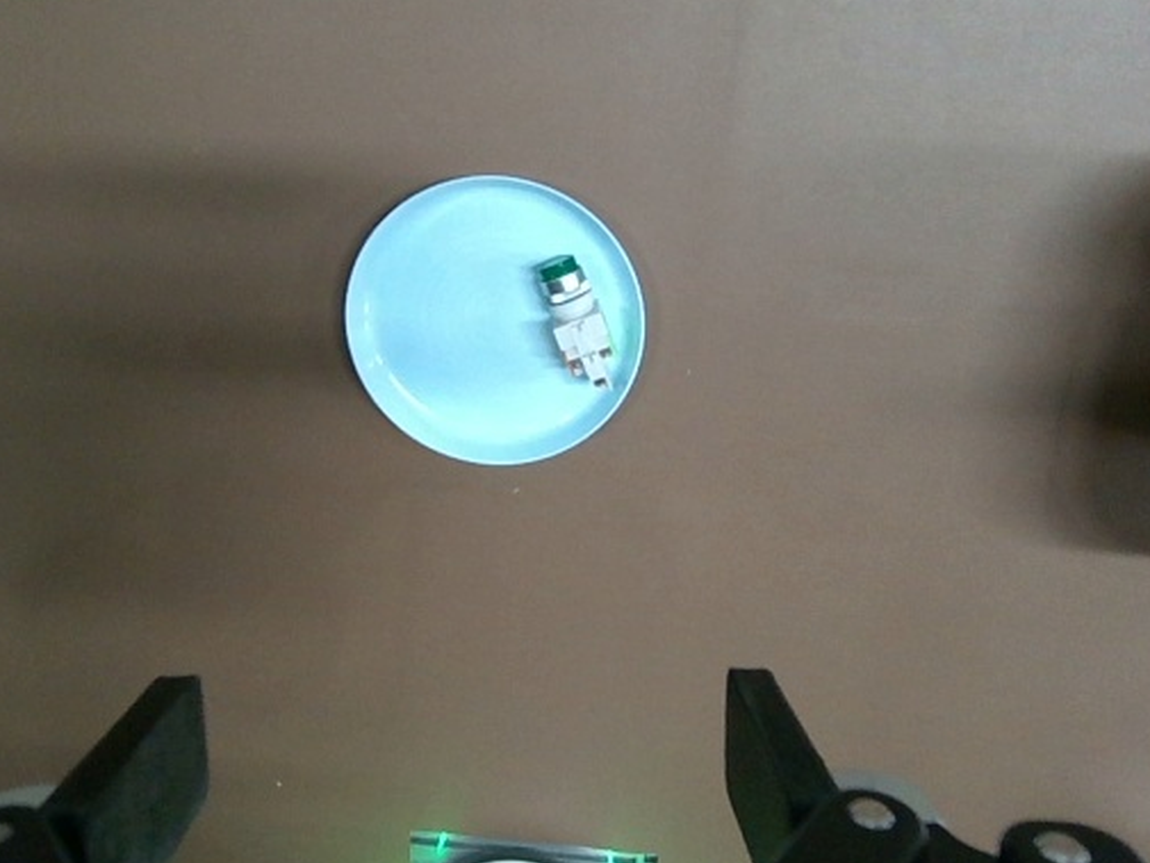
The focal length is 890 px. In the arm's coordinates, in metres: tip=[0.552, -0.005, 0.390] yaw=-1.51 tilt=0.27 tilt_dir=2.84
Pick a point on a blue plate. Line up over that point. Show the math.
Blue plate: pixel (452, 326)
Spot straight below the gripper: (570, 246)
Offset right in the picture ≈ -0.074 m
Offset up in the picture ≈ -0.052 m
Picture right, in the arm's axes = (cos(yaw), sin(yaw)) = (cos(-1.51), sin(-1.51)) = (0.061, -0.998)
Picture up, in the arm's axes = (-sin(yaw), cos(yaw)) = (0.998, 0.061)
Move = offset right × picture right + offset up × picture up = -0.074 × (0.061, -0.998) + (-0.052) × (0.998, 0.061) = (-0.056, 0.071) m
New position = tip + move = (0.552, -0.005) + (-0.056, 0.071) = (0.496, 0.066) m
Distance to move = √((-0.056)² + 0.071²) = 0.090 m
Already lined up (within 0.02 m)? 0.090 ≥ 0.02, so no
